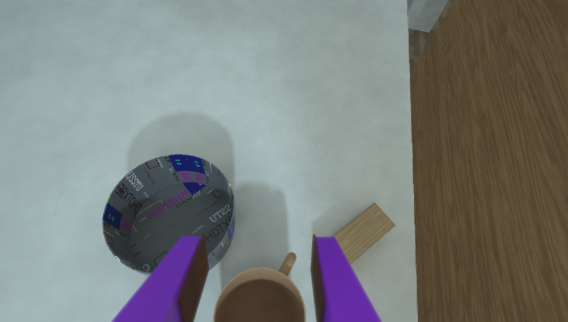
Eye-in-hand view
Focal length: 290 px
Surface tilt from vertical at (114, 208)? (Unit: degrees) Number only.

1

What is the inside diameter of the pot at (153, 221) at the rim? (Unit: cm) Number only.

12.5

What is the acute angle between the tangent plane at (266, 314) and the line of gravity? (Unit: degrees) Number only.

90

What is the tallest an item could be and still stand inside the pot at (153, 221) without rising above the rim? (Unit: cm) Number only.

6.4

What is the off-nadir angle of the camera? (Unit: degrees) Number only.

31

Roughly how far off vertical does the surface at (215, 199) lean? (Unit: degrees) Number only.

90

